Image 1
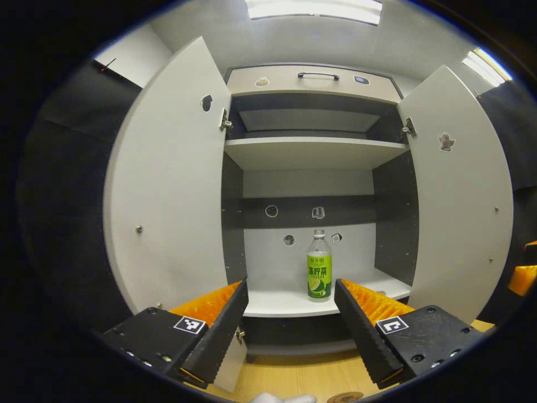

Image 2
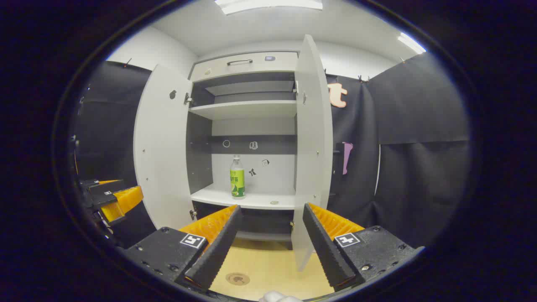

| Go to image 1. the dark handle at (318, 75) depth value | 13.8 inches |
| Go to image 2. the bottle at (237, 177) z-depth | 21.7 inches |
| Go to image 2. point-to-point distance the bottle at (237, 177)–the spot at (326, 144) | 16.9 inches |
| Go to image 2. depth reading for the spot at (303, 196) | 14.5 inches |
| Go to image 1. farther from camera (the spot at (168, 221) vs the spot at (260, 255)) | The spot at (260, 255) |
